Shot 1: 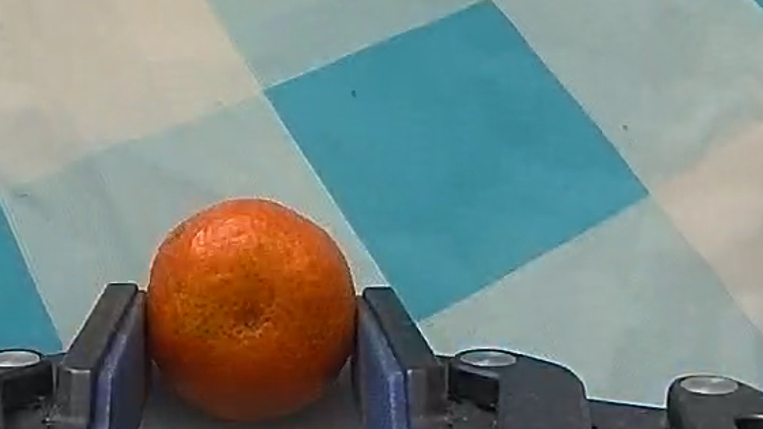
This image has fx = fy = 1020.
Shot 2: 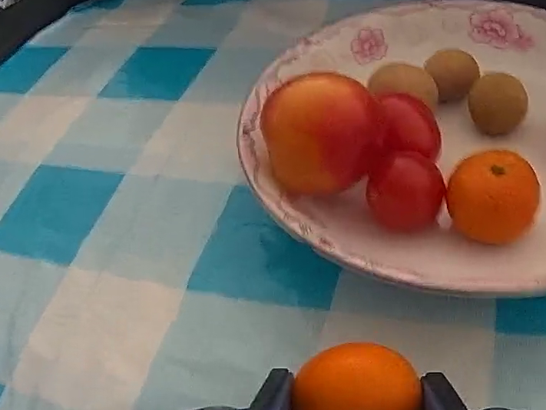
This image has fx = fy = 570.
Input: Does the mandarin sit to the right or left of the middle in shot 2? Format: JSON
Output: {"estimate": "right"}
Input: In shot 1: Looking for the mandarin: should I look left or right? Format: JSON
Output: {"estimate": "left"}
